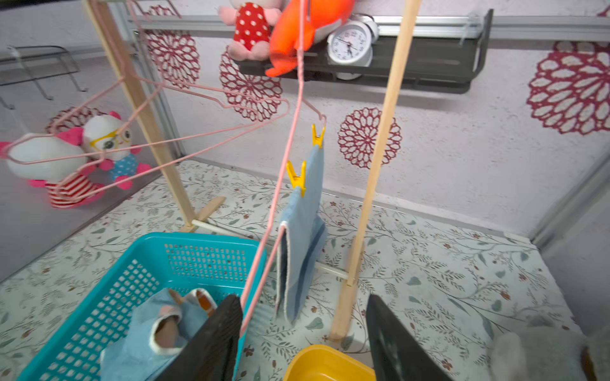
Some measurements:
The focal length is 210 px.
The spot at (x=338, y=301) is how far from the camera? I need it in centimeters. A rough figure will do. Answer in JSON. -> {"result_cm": 42}
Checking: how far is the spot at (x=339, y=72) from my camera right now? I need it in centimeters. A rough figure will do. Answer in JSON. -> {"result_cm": 41}
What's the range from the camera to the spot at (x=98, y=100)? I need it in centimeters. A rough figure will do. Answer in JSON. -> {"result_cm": 61}
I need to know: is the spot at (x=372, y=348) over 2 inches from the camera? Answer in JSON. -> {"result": true}
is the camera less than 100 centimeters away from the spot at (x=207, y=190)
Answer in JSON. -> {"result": true}
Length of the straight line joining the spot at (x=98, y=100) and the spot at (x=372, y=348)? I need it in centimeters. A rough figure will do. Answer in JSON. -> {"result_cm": 86}
